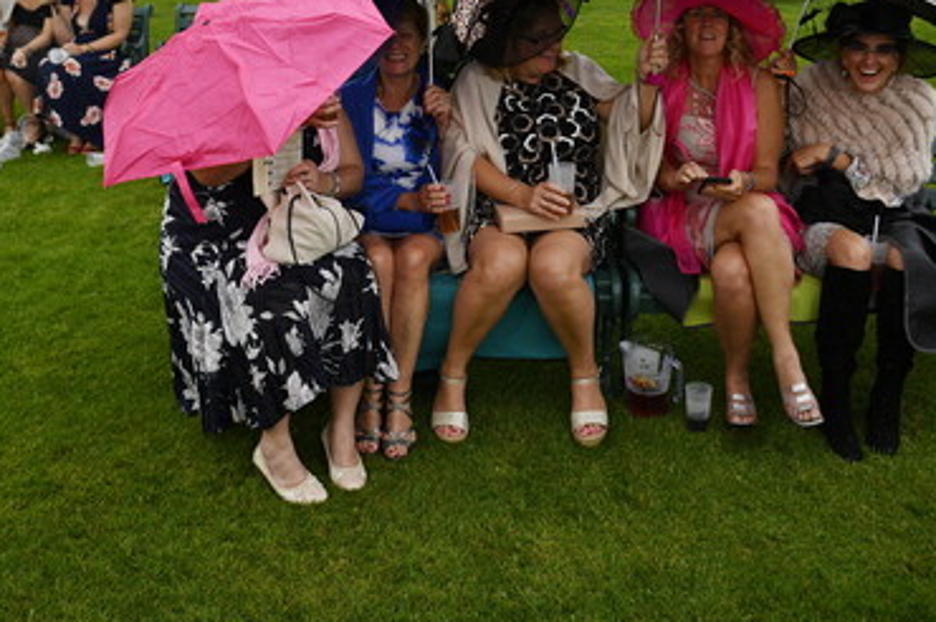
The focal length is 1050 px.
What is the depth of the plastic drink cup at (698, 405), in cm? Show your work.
Edges: (698, 380), (696, 430)
Actual size: about 18.6 cm
Apparent size = sqrt((698 - 696)^2 + (430 - 380)^2) = 50 px
Depth = focal length * actual size / apparent size = 1050 * 18.6 / 50 = 390.6 cm
